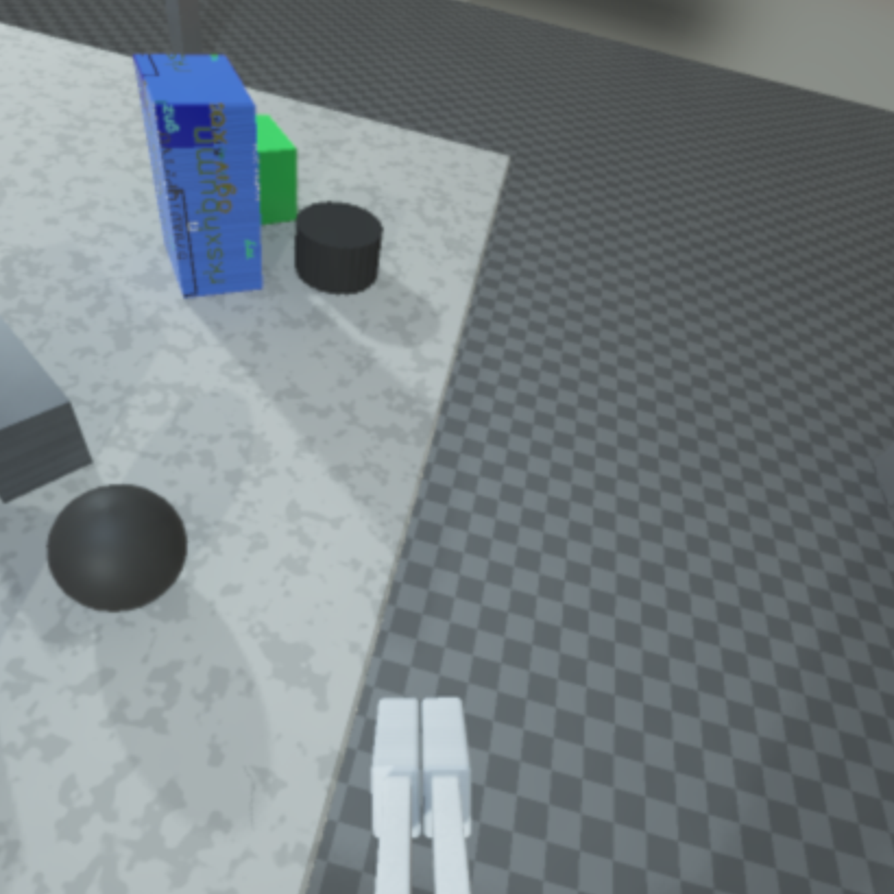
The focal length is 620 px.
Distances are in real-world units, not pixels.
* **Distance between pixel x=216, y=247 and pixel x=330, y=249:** 5.7 cm
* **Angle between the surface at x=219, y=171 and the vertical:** 0°
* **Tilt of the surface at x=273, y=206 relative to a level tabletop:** 90°
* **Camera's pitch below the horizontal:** 47°
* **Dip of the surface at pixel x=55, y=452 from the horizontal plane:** 90°
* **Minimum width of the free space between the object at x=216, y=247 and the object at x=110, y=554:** 14.5 cm
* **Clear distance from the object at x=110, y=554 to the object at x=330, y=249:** 17.3 cm
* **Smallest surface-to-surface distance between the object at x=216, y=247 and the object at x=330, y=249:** 2.2 cm
